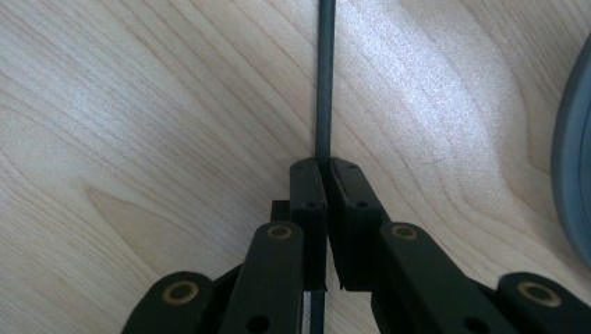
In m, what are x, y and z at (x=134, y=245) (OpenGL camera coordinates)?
(-0.063, -0.031, -0.118)

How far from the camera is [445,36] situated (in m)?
0.09

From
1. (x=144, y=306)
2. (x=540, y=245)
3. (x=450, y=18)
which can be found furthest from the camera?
(x=540, y=245)

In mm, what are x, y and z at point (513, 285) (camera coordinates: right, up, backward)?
(42, -23, -57)

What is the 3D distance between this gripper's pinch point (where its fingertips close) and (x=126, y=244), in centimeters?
7.8

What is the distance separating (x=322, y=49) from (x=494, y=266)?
104mm

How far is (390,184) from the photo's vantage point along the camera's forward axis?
4.24 inches

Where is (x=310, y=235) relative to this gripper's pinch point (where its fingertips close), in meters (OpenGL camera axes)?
(-0.005, -0.009, 0.037)

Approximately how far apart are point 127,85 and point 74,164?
0.121 feet

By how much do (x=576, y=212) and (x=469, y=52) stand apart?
69 millimetres

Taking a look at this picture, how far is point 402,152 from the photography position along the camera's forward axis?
10.4 cm

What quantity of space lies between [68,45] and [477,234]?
15.6 cm

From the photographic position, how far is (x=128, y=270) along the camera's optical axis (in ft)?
0.40

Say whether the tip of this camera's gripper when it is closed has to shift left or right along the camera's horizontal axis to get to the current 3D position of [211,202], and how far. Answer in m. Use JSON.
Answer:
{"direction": "left", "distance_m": 0.040}

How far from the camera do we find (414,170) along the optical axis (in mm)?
106

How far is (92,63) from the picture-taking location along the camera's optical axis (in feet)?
0.32

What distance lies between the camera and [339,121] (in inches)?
4.00

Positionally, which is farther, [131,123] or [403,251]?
[131,123]

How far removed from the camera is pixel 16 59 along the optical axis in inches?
3.88

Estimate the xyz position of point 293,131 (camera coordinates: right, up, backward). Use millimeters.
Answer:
(0, 12, -103)

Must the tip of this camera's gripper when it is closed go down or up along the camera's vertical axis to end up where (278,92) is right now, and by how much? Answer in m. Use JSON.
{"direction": "up", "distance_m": 0.033}

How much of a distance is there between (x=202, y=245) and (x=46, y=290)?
0.07 m

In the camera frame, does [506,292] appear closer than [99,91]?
Yes

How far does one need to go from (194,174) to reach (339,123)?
5.4 cm

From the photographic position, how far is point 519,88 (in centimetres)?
9.7

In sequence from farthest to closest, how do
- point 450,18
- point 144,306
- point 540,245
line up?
1. point 540,245
2. point 450,18
3. point 144,306

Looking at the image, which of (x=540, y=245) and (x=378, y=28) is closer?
(x=378, y=28)
